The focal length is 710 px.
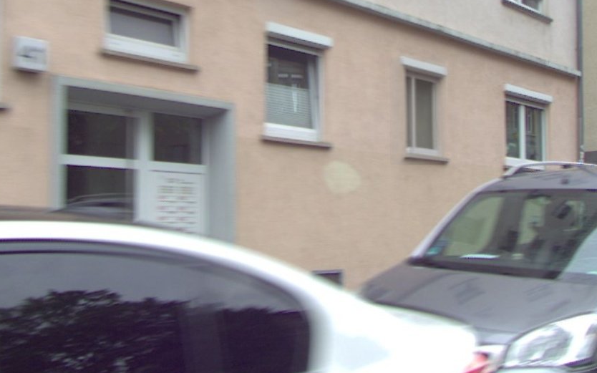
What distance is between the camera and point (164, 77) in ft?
24.3

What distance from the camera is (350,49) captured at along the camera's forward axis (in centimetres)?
944

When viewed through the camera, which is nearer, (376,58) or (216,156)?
(216,156)

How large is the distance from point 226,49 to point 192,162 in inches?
50.3

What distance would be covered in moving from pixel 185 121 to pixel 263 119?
102 cm

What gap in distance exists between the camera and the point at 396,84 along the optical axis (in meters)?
10.1

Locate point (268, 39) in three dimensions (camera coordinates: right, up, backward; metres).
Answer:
(-0.38, 1.67, -8.41)

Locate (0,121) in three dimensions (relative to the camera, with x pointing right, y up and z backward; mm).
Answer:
(-2653, 558, -6144)

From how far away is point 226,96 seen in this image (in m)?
7.89

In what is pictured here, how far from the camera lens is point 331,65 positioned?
9.19 m

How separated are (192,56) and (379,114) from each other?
3165mm

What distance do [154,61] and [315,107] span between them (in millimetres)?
2512

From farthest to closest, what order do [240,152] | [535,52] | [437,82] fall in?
[535,52], [437,82], [240,152]

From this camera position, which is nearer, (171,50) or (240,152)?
(171,50)

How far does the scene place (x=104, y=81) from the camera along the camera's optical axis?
22.2ft

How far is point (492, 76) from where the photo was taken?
1195 cm

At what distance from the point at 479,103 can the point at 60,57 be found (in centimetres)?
719

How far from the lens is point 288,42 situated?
28.9 feet

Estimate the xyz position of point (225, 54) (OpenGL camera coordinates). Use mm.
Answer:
(-831, 1434, -7992)

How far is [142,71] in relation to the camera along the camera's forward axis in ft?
23.6

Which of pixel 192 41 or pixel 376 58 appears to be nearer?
pixel 192 41

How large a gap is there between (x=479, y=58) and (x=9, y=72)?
7.82 metres

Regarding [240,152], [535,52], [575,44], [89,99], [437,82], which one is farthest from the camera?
[575,44]
